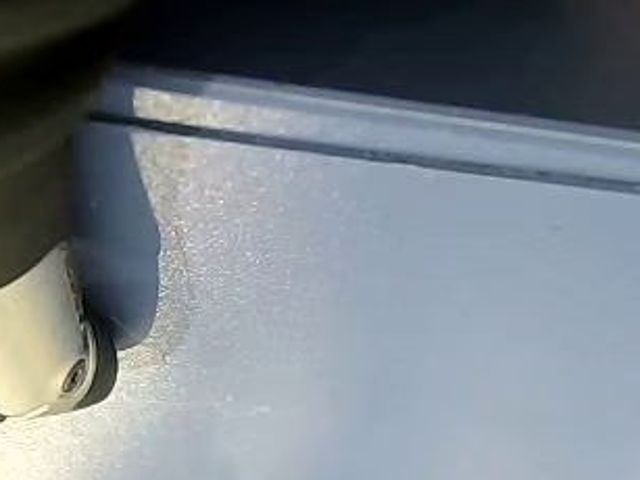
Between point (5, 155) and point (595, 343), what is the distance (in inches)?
3.21

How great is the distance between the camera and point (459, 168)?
80mm

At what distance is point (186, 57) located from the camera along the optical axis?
75 mm

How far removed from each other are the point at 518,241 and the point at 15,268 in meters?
0.06

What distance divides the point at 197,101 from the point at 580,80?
4.4 cm

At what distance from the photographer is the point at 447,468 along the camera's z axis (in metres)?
0.12

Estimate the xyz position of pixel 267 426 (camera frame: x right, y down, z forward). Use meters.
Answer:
(-0.009, 0.032, 0.115)

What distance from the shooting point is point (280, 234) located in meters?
0.09

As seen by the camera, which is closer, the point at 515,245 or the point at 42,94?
the point at 42,94

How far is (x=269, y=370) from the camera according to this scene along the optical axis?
0.345 ft

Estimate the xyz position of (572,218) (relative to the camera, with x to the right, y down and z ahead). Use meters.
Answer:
(0.029, -0.003, 0.085)

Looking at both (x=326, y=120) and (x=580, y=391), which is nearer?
(x=326, y=120)

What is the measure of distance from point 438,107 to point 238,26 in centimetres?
2.6

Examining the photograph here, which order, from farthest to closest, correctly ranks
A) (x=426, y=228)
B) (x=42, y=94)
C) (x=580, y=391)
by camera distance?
(x=580, y=391) > (x=426, y=228) > (x=42, y=94)

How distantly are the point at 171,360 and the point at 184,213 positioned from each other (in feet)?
0.10

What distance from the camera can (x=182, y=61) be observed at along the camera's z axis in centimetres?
7.4

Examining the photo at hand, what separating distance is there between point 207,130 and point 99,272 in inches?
1.20

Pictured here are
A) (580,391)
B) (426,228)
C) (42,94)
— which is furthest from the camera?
(580,391)

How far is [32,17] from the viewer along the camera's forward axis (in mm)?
53

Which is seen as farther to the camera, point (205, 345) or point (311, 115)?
point (205, 345)

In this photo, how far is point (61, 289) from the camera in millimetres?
83

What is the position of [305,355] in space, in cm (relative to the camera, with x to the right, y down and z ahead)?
(-0.2, 1.8, 10.3)

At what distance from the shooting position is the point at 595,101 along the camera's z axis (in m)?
0.08
